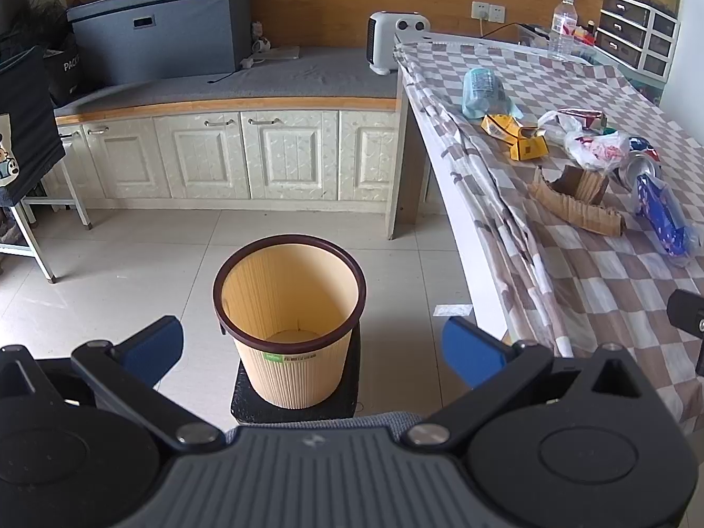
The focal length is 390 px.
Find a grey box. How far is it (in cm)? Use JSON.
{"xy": [195, 28], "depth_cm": 134.8}
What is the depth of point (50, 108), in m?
1.224
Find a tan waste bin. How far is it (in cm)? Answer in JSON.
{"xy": [291, 294], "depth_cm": 81.0}
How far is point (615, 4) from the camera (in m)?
1.093
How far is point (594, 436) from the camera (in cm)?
4.9
